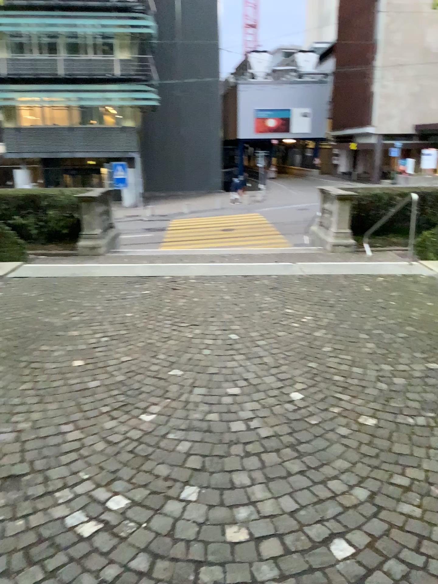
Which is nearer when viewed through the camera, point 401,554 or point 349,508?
point 401,554

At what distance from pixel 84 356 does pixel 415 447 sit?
2410 mm

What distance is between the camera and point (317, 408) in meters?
2.94

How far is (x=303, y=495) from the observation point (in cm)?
219

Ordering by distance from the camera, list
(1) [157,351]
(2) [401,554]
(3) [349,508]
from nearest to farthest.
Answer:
(2) [401,554], (3) [349,508], (1) [157,351]

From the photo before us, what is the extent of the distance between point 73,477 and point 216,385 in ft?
3.86

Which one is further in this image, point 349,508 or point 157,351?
point 157,351

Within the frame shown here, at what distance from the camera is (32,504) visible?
2.14 m

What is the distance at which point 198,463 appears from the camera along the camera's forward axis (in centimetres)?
243

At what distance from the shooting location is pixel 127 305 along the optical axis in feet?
16.2

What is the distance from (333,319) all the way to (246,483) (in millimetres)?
2530

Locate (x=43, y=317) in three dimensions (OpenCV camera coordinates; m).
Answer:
(-1.67, 0.30, 4.63)

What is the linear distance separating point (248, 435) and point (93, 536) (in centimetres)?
99

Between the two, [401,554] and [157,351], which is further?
[157,351]

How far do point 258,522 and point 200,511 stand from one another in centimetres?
25

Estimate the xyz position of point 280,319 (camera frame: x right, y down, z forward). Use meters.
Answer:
(0.59, 0.32, 4.55)

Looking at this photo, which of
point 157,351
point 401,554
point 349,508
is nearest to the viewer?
point 401,554

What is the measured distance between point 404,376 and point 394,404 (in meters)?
0.43

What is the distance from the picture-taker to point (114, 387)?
3.22m

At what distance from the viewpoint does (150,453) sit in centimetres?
250

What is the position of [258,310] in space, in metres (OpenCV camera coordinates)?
(0.39, 0.24, 4.80)

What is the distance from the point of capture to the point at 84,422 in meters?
2.81

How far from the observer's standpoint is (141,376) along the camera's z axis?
3.38 m
